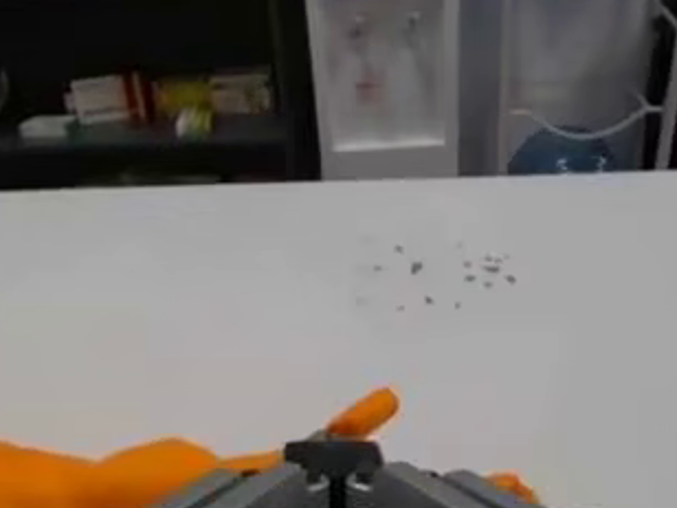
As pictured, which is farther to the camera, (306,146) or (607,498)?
(306,146)

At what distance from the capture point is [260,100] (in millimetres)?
1794

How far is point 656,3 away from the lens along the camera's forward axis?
1.696m

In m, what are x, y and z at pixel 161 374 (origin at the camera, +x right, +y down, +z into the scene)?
(-0.116, 0.079, 0.463)

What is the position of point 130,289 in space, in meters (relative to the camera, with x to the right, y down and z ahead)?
(-0.162, 0.028, 0.552)

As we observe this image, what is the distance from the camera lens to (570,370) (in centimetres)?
43.7

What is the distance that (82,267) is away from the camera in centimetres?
58.7

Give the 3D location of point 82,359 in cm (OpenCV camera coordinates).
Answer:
(-17.6, 7.3, 48.3)

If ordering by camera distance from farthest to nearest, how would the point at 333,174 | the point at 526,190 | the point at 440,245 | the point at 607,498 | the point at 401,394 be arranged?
the point at 333,174
the point at 526,190
the point at 440,245
the point at 401,394
the point at 607,498

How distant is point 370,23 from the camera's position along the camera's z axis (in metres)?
1.445

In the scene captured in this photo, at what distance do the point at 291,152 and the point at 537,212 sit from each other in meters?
1.108

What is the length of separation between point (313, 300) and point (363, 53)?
106.2 cm

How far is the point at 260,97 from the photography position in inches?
70.59

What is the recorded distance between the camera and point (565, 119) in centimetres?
188.5

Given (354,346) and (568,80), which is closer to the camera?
(354,346)

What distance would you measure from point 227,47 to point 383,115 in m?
0.514

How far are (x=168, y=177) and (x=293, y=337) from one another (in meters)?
1.579

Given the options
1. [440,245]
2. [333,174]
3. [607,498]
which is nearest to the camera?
[607,498]

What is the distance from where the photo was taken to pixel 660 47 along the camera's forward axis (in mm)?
1678

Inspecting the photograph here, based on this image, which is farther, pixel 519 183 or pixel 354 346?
pixel 519 183

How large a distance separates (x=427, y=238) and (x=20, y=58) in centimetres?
168.9

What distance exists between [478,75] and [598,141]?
1.143ft

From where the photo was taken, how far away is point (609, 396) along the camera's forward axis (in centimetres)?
41.7
